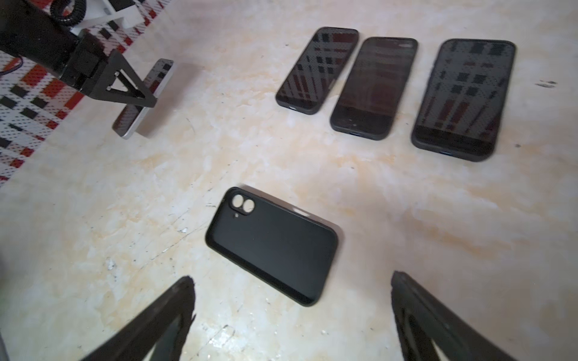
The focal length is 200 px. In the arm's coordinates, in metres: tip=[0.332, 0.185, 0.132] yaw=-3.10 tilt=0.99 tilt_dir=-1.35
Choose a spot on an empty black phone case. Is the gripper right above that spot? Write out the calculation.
Empty black phone case: at (274, 244)
Spot straight below the gripper: (323, 292)
Gap right in the picture ≈ -0.050 m
Gap up in the picture ≈ 0.045 m
Picture right, in the arm's axes = (cos(yaw), sin(yaw)) = (cos(-3.10), sin(-3.10)) = (-0.999, -0.042)
Picture up, in the arm's axes = (-sin(yaw), cos(yaw)) = (0.042, -0.999)
Move = gap right · picture right + gap up · picture up = -0.050 · (-0.999, -0.042) + 0.045 · (0.042, -0.999) = (0.052, -0.043) m
Target = tip + move = (0.332, 0.185) + (0.052, -0.043) = (0.384, 0.142) m
Length of the move = √(0.052² + (-0.043)²) = 0.067 m
Lined up (within 0.02 m)? 0.067 ≥ 0.02, so no
